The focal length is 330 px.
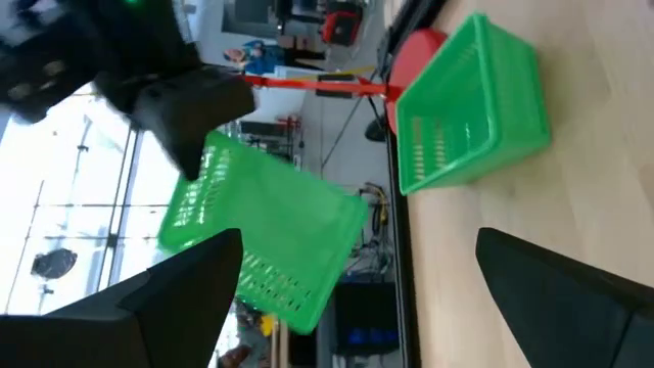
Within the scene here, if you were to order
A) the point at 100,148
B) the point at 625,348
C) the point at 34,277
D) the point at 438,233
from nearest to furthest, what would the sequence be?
the point at 625,348 < the point at 438,233 < the point at 34,277 < the point at 100,148

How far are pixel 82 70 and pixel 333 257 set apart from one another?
0.202 m

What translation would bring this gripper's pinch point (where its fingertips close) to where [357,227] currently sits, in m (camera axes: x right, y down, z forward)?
(0.012, 0.013, 0.157)

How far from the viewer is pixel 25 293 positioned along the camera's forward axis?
8.170 ft

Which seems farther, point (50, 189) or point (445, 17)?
point (50, 189)

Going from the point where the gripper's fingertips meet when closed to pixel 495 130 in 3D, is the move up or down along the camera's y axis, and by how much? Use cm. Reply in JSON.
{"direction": "up", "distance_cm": 5.8}

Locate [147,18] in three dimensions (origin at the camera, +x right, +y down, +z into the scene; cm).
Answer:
(-10.1, -9.4, 18.2)

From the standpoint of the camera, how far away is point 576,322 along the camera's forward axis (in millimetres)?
69

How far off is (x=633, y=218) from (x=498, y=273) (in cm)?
16.7

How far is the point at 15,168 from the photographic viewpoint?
2.721 metres

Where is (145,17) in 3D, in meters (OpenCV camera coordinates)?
(-0.102, -0.094, 0.182)

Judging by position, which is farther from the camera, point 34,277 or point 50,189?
point 50,189

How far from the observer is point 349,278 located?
2.372m

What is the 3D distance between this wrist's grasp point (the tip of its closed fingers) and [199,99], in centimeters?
11.0

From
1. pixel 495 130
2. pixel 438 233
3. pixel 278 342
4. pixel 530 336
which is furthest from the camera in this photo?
pixel 278 342

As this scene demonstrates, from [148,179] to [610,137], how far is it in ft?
11.916

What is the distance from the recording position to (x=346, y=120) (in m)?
3.767

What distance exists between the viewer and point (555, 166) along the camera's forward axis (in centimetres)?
25.0

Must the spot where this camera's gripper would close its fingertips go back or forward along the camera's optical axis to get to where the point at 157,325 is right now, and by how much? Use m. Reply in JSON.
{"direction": "back", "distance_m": 0.046}

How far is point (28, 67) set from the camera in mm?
157

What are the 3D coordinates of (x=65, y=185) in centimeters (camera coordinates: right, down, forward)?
(-233.0, -1.7, 289.3)

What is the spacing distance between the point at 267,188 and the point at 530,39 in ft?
0.838

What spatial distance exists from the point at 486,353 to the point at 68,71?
0.388 metres

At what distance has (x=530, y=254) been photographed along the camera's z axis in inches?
3.26

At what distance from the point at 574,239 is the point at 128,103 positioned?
1.019 feet

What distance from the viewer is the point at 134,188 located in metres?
3.180

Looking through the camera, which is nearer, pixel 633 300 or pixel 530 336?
pixel 633 300
